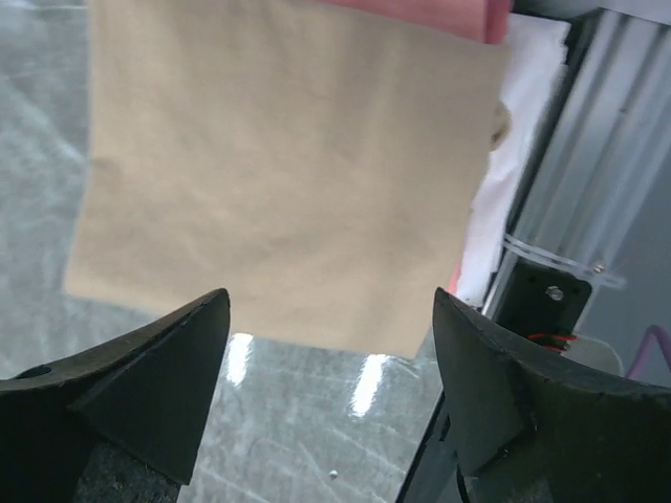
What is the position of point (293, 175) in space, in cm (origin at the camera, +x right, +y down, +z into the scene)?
(-3.2, -4.6, 25.7)

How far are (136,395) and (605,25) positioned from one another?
1.197ft

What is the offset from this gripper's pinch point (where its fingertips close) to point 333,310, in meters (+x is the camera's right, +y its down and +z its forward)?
(-0.001, 0.022, 0.124)

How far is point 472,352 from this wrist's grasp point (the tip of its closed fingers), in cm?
6.1

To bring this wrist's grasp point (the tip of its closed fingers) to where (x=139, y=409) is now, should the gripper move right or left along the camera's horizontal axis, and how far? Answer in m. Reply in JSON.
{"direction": "left", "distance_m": 0.037}

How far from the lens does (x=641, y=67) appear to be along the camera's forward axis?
30.1 cm

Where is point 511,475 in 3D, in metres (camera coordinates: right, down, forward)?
(0.032, 0.043, 0.078)

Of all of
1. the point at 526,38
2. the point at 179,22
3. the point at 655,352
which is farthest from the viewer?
the point at 655,352

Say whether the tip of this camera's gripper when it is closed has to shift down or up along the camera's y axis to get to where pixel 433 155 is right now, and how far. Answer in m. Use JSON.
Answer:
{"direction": "up", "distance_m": 0.075}

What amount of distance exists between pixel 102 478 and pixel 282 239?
196mm

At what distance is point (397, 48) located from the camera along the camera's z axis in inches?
9.28

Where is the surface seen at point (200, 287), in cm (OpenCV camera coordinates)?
(-9.7, 2.6, 27.8)

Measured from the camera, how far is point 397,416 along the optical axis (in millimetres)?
406

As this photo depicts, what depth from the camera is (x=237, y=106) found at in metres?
0.251

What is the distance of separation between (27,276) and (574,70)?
1.609 feet

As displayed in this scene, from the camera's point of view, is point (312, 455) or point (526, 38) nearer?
point (526, 38)

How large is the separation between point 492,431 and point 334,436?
14.31 inches

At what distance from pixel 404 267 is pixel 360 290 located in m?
0.032

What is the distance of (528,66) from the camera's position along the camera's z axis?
28.2 centimetres

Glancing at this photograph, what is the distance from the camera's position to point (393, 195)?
255 mm

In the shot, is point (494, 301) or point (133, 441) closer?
point (133, 441)

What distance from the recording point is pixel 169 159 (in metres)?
0.261

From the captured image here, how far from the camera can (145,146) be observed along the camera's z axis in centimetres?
26.0

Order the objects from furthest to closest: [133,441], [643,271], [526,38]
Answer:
[643,271] > [526,38] > [133,441]

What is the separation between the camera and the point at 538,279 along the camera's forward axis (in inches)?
13.73

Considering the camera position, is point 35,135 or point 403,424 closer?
point 35,135

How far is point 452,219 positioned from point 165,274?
0.191 meters
